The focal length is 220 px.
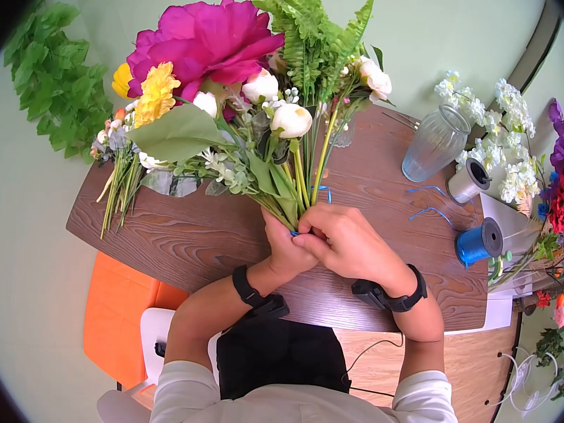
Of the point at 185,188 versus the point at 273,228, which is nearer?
the point at 185,188

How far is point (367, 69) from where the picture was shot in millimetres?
183

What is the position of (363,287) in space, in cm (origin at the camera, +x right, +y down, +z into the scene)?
(11.2, 10.6, 27.4)

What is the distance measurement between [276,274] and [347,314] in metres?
0.155

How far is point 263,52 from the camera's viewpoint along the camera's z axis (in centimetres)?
14.7

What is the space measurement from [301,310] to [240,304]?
0.361ft

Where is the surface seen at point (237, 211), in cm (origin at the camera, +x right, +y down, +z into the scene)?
(-8.6, 0.0, 41.7)

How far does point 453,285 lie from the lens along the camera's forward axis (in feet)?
1.135

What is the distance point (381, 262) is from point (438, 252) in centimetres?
28.5

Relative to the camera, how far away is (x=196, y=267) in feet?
1.222

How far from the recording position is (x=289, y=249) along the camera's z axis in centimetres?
27.4

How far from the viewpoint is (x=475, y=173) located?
35.1cm

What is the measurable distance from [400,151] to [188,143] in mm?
521

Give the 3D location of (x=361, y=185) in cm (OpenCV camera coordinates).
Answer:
(17.0, -5.5, 43.9)

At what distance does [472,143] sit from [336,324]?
0.615 metres

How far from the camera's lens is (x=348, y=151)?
47.9 centimetres

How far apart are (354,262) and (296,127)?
0.149 m

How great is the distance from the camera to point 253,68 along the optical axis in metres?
0.142

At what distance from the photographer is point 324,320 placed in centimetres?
33.5
